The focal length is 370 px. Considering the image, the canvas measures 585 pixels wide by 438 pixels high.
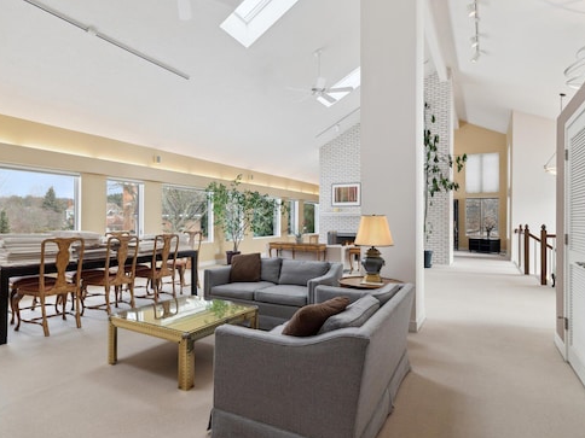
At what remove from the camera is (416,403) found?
2.52 metres

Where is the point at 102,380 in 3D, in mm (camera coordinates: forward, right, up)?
(2707, -1428, -1212)

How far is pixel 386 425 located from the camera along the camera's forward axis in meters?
2.24

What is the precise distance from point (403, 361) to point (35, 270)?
3611 mm

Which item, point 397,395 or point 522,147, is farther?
point 522,147

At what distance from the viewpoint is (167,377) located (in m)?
2.82

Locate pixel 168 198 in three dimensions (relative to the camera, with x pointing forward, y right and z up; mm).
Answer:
(8618, -2940, 487)

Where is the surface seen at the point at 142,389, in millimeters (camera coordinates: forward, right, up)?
(2596, -1077, -1216)

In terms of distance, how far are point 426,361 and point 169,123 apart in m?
6.08

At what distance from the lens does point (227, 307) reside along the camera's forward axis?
138 inches

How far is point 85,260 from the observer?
4.35m

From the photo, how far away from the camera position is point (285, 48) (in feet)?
20.4

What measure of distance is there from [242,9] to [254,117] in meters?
2.75

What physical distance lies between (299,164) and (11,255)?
9.29 metres

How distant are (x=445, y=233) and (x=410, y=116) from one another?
6.30m

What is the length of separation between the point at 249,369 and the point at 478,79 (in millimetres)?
9696

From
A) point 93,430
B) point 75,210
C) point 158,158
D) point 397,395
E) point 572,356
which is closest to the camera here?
point 93,430

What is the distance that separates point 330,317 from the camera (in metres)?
2.09

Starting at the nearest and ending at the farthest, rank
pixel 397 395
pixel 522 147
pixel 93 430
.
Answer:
pixel 93 430 < pixel 397 395 < pixel 522 147

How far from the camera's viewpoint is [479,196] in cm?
1352

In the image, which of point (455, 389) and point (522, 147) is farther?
point (522, 147)

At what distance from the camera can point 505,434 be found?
220cm

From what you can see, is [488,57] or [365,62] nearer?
[365,62]
